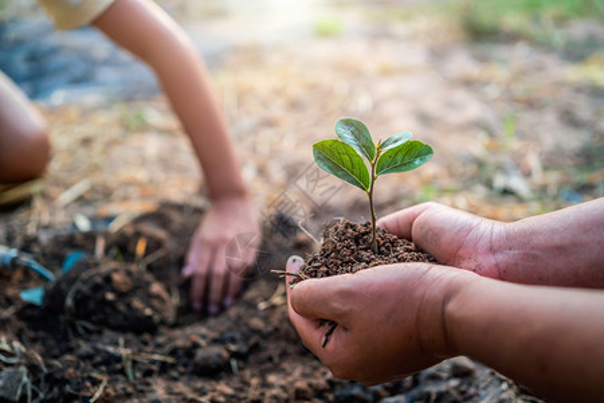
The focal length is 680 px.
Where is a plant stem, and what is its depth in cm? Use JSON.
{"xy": [372, 208], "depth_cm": 50.8}
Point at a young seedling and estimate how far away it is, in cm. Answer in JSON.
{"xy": [375, 156], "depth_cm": 52.2}
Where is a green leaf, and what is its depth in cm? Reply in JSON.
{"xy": [341, 161], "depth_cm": 51.0}
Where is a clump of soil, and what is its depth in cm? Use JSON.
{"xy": [357, 251], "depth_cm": 53.1}
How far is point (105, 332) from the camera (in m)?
0.668
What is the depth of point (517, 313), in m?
0.414
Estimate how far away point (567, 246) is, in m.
0.520
